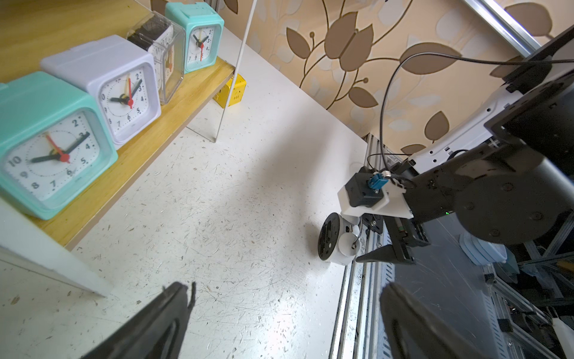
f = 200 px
Input: Between the spot at pixel (123, 330) and the spot at pixel (215, 120), which is further from where the shot was taken?
Output: The spot at pixel (215, 120).
Input: How far does the camera sit from the spot at pixel (456, 149)?
Output: 40.1 cm.
Input: what depth is the spot at pixel (143, 341) at
Output: 6.6 cm.
Input: Q: distance between the spot at pixel (123, 330) and the spot at pixel (202, 152)?
Output: 36.0 cm.
Input: What is the depth value of the spot at pixel (287, 270)?
Output: 35.5 cm.
Input: How far back from the lens is the spot at pixel (323, 213)?
Output: 46.2 cm.
Input: Give the depth of the spot at pixel (202, 152) relative to the camera.
Output: 39.4 cm.
Input: distance from the spot at pixel (323, 213) to the spot at pixel (215, 120)?
Output: 31.5 cm.
